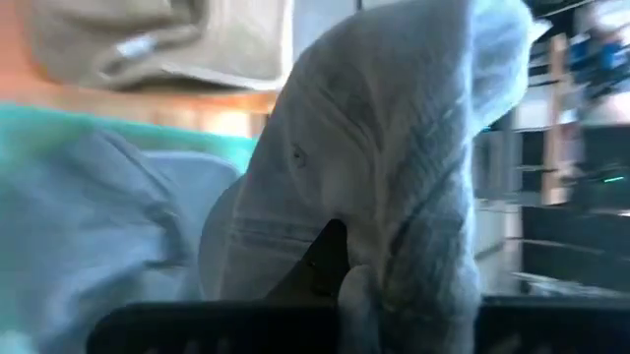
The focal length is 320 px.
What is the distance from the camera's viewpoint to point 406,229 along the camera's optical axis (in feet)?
0.208

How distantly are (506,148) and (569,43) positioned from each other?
1.153 metres

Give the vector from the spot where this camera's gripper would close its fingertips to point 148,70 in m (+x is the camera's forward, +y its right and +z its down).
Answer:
(0.115, -0.133, -0.093)

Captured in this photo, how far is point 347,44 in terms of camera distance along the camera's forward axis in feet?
0.282

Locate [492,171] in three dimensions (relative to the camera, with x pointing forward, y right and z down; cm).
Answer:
(307.9, 164.5, -4.7)

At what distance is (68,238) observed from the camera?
229 millimetres

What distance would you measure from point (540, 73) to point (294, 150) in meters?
3.482

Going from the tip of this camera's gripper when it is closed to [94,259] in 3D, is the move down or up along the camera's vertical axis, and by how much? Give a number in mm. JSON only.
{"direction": "down", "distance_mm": 43}

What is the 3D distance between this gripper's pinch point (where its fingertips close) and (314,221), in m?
0.014

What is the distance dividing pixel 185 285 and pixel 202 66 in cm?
20.4

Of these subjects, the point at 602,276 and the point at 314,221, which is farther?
the point at 602,276

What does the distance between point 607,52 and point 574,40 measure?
29.0 cm

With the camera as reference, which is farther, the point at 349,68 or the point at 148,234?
the point at 148,234

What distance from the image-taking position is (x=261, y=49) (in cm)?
31.4

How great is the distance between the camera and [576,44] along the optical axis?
2943 millimetres

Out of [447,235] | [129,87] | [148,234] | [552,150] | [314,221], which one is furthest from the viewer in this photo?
[552,150]

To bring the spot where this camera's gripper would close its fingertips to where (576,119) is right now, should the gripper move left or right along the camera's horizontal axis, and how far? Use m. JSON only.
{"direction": "right", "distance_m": 2.439}

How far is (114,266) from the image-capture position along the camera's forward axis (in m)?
0.248

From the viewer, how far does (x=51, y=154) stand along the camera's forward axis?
0.239 m

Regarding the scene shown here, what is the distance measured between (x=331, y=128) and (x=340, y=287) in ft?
0.162

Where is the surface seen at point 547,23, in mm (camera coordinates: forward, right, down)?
(3035, 2158, -1469)

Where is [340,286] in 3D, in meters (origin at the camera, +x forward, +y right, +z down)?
(0.063, 0.004, 0.022)

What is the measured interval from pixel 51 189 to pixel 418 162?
0.285 metres

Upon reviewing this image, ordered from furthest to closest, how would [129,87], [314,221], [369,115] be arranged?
[129,87] → [314,221] → [369,115]

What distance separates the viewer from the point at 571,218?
3.166 metres

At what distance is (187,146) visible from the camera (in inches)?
13.51

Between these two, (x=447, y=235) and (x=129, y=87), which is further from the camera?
(x=129, y=87)
